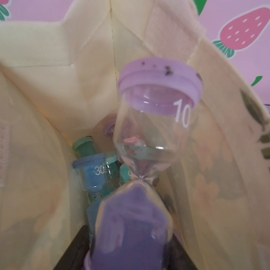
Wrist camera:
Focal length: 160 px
[request] What's the camera depth reading for the surface at [115, 52]? (in cm) Roughly is fine.
[reply] 16
[request] What is the depth value of the surface at [5, 32]? (in cm) Roughly is fine.
[reply] 9
[request] Between the surface at [206, 14] and the surface at [189, 41], which is nearer the lens?
[reply] surface at [189, 41]
[request] What's the depth of the surface at [70, 260] in this frame? (in cm) Roughly is fine.
[reply] 6
[request] Find the depth of the surface at [249, 66]. (in cm) Roughly is fine.
[reply] 32
[request] Along the viewing direction, how far away is the surface at [160, 231]? (in cm) Roughly is fine.
[reply] 7
